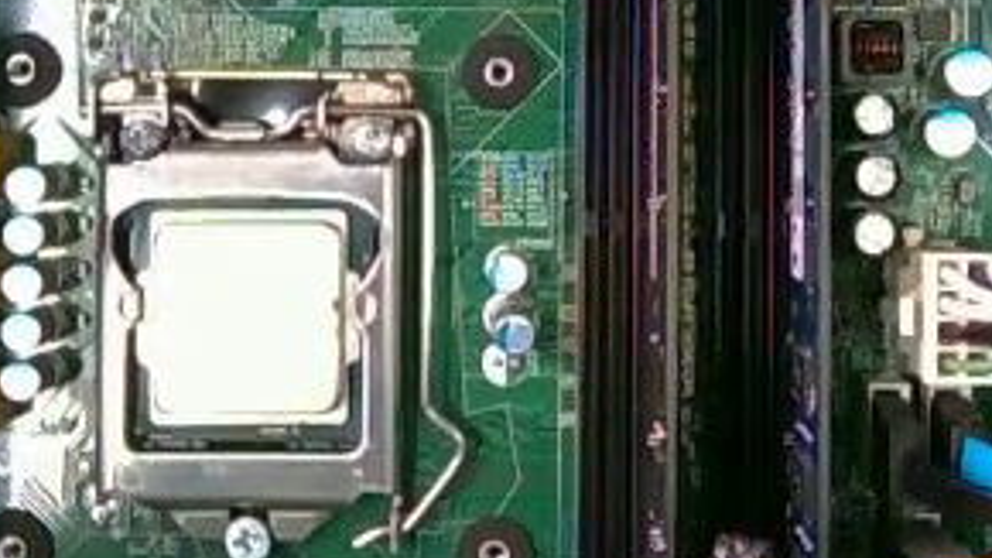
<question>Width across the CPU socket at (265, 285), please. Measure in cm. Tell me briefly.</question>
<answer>4.8 cm, roughly.</answer>
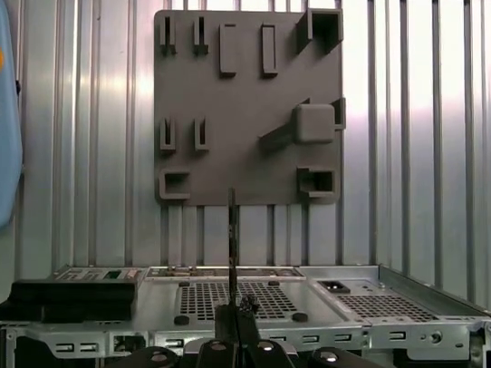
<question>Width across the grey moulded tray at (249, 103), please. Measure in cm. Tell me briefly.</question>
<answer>20.2 cm, roughly.</answer>
